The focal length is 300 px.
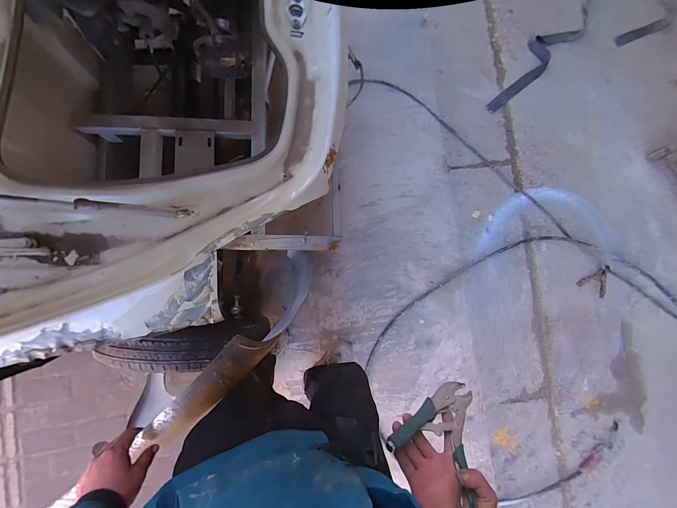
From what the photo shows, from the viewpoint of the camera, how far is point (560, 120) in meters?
1.377

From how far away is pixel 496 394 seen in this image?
1230 millimetres

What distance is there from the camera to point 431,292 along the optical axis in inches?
49.57

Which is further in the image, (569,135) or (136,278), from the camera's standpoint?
(569,135)

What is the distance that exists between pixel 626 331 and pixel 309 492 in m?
1.640

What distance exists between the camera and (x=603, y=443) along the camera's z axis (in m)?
1.197

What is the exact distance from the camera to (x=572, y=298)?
128.4 centimetres

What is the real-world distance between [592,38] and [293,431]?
2110mm

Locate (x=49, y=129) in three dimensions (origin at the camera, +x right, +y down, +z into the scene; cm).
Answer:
(-69.4, -29.8, 71.9)

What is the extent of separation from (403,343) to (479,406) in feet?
1.256

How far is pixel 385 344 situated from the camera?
1283mm

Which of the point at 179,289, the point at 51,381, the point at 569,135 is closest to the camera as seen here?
the point at 179,289

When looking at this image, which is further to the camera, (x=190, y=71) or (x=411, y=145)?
(x=411, y=145)

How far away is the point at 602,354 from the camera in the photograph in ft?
4.132

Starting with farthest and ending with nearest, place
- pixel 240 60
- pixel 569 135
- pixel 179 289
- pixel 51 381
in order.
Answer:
1. pixel 569 135
2. pixel 51 381
3. pixel 240 60
4. pixel 179 289

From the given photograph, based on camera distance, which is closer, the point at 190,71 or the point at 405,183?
the point at 190,71

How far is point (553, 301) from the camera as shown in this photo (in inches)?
50.30

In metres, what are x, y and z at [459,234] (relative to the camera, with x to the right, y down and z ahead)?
(0.516, -0.084, 1.282)

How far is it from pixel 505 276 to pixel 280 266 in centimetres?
95.9

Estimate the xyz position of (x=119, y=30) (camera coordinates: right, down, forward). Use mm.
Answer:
(-604, -616, 828)

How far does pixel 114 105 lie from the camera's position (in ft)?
3.087

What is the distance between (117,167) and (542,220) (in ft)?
5.316

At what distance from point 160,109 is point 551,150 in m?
1.611
